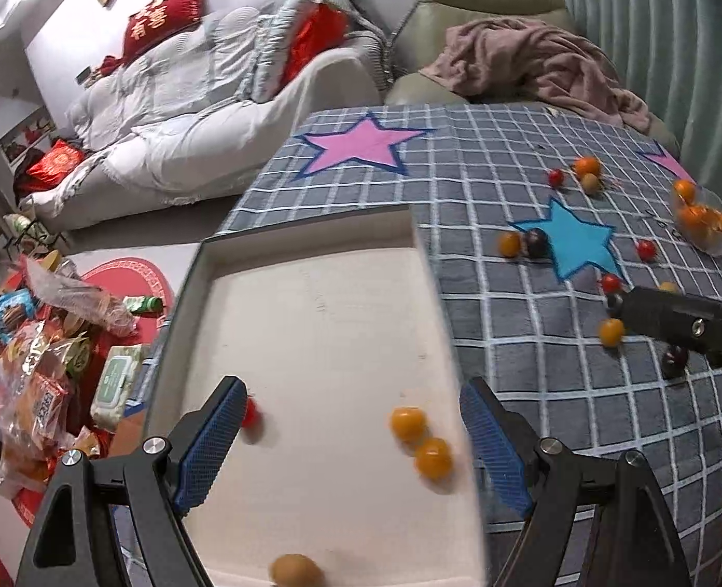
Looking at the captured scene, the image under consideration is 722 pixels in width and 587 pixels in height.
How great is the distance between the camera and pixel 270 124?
906 mm

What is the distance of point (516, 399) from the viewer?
0.185 m

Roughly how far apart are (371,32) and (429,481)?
156.9cm

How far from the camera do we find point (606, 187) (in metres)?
0.315

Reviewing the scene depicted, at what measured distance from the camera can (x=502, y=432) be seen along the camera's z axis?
7.8 centimetres

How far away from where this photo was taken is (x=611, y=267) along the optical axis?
0.777 feet

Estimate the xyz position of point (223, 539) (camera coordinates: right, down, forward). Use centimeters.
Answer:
(-8.7, 15.8, 14.6)

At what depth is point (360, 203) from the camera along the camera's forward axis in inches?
13.55

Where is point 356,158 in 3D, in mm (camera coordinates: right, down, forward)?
(-6, -187, 416)

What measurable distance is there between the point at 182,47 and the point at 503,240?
1929mm

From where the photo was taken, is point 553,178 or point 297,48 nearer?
point 553,178

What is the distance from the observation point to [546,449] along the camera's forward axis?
6.8 cm

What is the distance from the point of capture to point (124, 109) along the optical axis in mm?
1397

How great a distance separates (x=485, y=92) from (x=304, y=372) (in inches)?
36.25

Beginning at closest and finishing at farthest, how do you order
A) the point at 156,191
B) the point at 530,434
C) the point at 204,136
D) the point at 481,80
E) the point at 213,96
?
the point at 530,434, the point at 481,80, the point at 204,136, the point at 156,191, the point at 213,96

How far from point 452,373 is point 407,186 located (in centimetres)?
23.7

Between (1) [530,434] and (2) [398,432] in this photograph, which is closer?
(1) [530,434]

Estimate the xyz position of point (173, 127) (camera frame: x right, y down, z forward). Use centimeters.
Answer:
(-83.6, -74.7, 111.4)

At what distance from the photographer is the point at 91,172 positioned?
1188 mm

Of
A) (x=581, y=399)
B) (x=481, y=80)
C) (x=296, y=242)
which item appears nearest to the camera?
(x=581, y=399)

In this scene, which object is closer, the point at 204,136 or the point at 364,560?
the point at 364,560

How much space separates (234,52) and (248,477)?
1.742 meters

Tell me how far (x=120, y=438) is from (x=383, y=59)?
4.015ft
